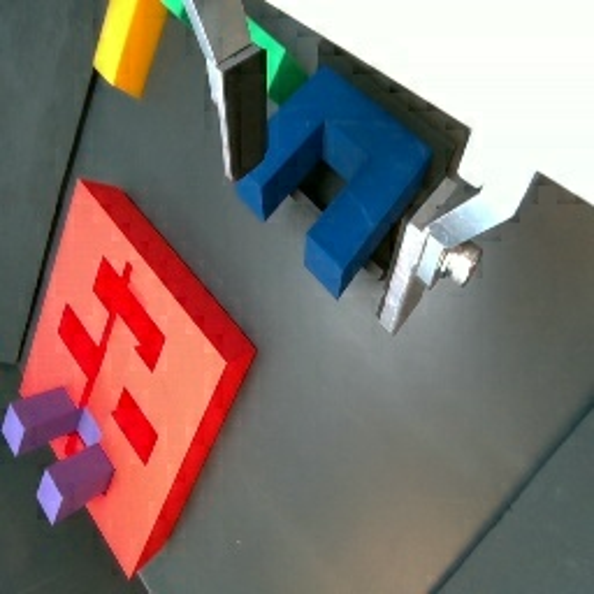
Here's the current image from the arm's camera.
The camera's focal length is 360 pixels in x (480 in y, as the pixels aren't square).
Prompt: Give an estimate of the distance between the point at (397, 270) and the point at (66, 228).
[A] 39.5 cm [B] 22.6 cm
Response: A

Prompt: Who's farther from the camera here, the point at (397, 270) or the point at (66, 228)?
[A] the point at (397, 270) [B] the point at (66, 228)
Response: B

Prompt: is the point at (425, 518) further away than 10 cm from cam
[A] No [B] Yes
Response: B

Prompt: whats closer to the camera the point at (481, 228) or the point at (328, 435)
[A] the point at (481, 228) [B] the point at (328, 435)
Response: A

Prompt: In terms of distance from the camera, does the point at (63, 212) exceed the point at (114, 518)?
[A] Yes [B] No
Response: A

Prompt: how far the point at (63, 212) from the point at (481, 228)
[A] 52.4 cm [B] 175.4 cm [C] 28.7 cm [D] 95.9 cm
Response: A

